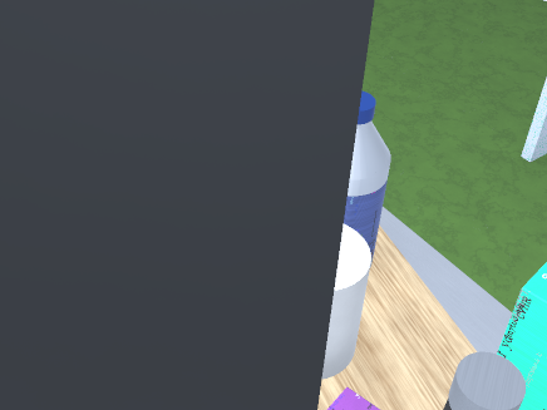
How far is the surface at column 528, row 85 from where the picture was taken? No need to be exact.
2368 mm
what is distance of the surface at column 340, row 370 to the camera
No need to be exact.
594 mm
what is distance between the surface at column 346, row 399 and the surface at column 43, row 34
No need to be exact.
374 mm
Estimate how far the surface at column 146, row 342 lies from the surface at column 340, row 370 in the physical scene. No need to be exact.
234 mm
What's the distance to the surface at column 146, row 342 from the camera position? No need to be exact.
404 mm
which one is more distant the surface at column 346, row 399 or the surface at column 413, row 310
the surface at column 413, row 310
